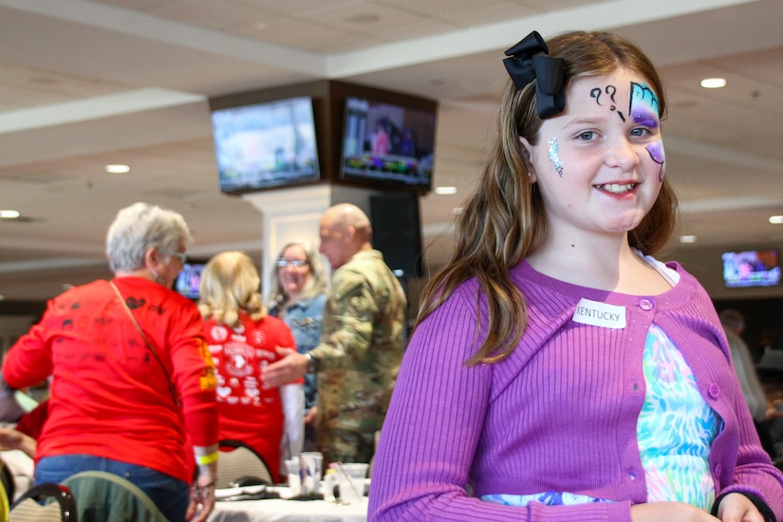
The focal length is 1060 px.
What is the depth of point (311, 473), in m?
3.715
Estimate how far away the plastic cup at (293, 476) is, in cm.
373.4
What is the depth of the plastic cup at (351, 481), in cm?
354.5
